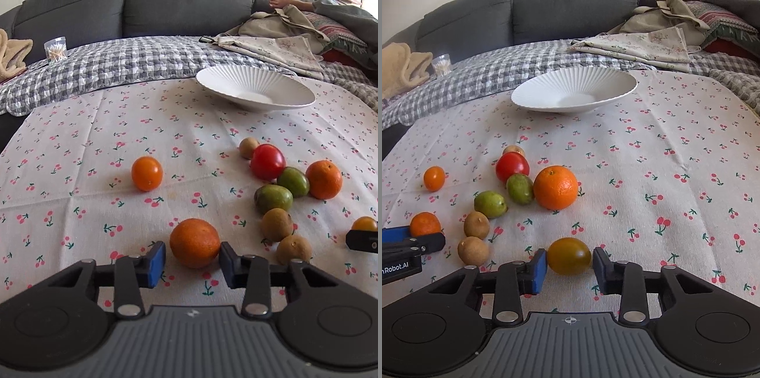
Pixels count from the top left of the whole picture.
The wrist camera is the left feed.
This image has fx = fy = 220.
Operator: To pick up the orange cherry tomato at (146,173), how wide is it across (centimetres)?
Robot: Best guess: 3.1 centimetres.
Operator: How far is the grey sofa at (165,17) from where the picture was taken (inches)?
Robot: Roughly 26.5 inches from the viewpoint.
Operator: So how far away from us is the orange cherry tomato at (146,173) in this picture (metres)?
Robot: Approximately 0.196 metres.
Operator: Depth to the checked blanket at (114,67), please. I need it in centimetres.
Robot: About 39.5 centimetres.
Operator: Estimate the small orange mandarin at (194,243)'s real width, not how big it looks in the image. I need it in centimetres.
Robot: It's about 3.4 centimetres across.
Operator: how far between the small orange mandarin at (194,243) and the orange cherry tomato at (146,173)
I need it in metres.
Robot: Roughly 0.086 metres.
